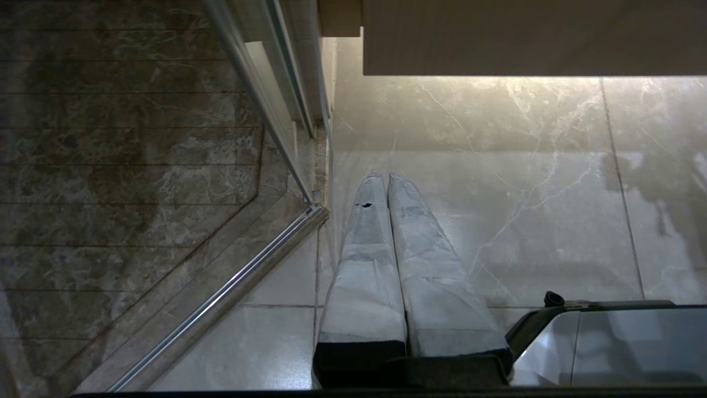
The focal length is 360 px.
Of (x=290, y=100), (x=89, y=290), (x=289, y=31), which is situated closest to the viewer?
(x=289, y=31)

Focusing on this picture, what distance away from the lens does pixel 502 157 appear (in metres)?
0.713

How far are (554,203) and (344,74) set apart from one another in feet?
1.628

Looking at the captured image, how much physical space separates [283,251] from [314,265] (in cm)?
6.2

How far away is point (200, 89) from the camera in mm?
738

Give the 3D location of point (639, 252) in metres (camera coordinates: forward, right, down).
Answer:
(0.662, 0.528, 0.086)

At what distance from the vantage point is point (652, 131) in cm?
72.3

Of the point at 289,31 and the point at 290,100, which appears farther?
the point at 290,100

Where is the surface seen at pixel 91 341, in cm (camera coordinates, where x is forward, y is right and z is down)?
(61.2, -44.8, 23.1)

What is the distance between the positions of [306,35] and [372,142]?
287 millimetres

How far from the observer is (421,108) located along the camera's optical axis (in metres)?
0.743

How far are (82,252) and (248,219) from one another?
30.8 centimetres

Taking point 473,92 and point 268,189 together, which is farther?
point 473,92

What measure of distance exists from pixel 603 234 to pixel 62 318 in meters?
0.987

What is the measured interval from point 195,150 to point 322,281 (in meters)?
0.354

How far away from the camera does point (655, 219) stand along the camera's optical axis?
677 mm

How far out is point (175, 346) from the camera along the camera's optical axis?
1.950ft

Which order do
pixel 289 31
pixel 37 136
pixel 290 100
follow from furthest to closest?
pixel 37 136, pixel 290 100, pixel 289 31

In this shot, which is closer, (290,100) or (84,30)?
(290,100)

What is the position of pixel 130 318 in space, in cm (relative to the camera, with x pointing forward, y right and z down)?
(62.0, -38.6, 19.5)

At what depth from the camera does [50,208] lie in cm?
67.6

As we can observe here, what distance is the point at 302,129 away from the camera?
24.87 inches

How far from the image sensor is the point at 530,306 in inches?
25.12
